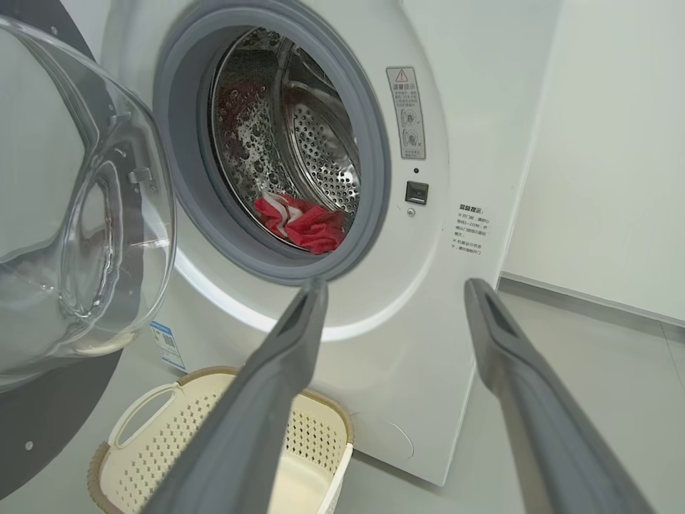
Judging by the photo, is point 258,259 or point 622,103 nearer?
point 258,259

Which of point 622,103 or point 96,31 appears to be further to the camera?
point 622,103

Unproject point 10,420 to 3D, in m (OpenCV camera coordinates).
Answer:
(-0.233, 0.114, 0.260)

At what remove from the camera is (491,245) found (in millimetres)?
293

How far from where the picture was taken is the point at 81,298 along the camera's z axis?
248 millimetres

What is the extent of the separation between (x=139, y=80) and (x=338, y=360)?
406 millimetres

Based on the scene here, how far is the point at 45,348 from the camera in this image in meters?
0.24

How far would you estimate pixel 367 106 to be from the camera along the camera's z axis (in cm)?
30.4

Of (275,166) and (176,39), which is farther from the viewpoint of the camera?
(275,166)

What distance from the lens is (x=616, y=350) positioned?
2.485 feet

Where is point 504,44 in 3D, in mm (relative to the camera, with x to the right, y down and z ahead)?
(110, -145, 225)

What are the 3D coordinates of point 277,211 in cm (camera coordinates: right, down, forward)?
(-9.0, -6.5, 51.2)

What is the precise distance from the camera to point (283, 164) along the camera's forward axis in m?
0.73

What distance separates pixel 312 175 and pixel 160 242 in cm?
45.5

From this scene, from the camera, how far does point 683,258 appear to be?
67.9 cm

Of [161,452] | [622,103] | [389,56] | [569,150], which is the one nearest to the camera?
[389,56]

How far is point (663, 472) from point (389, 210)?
649 millimetres

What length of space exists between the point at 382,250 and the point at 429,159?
4.30 inches

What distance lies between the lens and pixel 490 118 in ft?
0.82

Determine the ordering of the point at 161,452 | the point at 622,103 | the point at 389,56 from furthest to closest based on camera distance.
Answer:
the point at 622,103 → the point at 161,452 → the point at 389,56

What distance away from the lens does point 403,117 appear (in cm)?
29.6

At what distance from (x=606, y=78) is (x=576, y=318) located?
569 mm

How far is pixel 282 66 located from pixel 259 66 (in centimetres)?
7.4
